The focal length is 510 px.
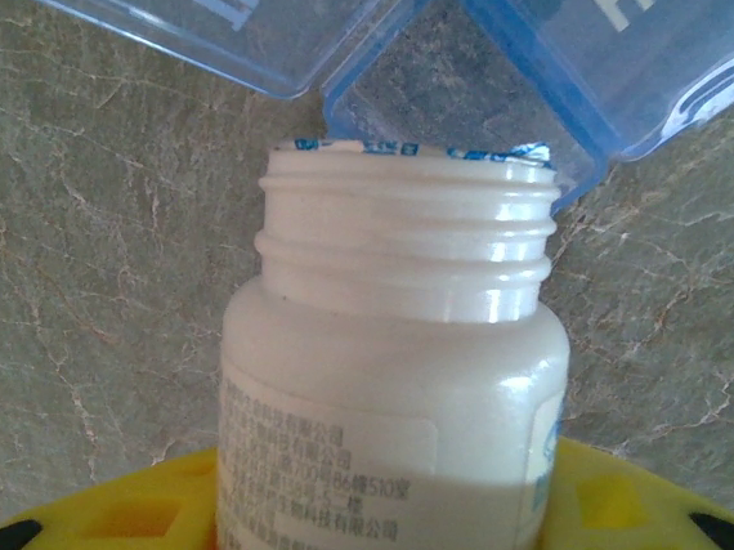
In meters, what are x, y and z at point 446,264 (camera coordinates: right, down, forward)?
(0.009, -0.001, 0.055)

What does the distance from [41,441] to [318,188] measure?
0.190 meters

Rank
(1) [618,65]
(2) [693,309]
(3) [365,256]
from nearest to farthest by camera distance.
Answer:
(3) [365,256]
(1) [618,65]
(2) [693,309]

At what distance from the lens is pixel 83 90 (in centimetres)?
10.4

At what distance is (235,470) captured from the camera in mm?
63

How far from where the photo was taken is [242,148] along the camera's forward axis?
10.6 centimetres

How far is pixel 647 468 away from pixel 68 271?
0.171 meters

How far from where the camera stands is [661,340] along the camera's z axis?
119 mm

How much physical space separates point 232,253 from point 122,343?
0.053 meters

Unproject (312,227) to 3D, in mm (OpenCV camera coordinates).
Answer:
(-6, -5, 57)

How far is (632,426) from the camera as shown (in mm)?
136

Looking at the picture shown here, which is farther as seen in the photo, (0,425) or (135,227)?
(0,425)

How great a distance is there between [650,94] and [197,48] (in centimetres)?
8.3

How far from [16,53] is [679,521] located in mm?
139

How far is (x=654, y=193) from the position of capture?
0.098 meters

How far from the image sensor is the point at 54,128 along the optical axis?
11.0cm

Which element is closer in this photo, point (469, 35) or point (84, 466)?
point (469, 35)

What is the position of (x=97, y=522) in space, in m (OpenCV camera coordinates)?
(-0.035, 0.032, 0.065)

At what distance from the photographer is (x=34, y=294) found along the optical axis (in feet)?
0.466

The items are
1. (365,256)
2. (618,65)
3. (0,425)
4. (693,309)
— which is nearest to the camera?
(365,256)

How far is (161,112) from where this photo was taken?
10.4 cm

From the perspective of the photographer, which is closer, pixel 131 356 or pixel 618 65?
pixel 618 65

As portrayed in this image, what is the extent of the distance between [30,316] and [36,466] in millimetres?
89
